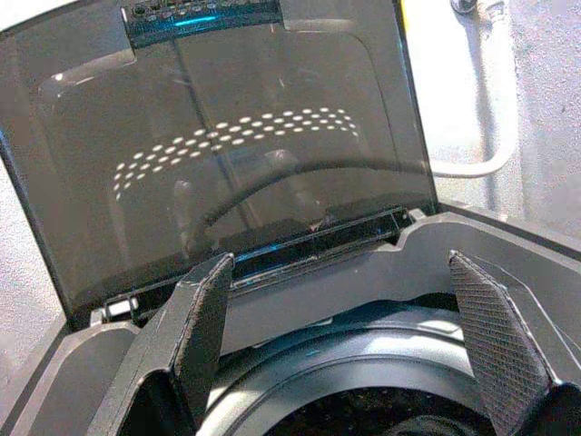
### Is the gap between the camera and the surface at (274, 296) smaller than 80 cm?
yes

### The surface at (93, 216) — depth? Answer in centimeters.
35.6 cm

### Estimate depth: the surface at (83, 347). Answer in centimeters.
32.0 cm

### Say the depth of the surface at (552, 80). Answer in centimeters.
61.1 cm

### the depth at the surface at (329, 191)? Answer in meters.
0.427 m

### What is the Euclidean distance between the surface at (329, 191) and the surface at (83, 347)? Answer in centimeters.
28.7 cm

